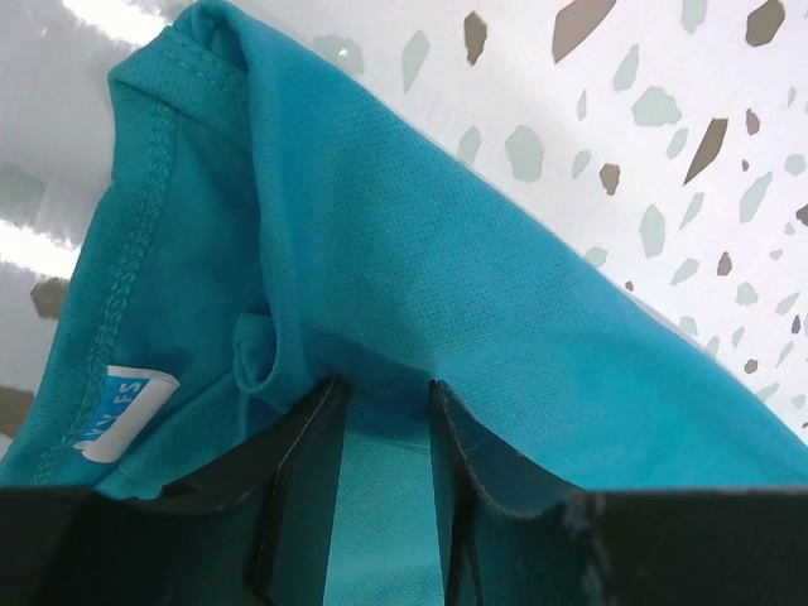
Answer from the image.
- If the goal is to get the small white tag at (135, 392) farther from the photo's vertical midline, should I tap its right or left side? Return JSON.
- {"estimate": "right"}
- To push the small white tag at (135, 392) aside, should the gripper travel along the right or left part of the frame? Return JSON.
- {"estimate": "left"}
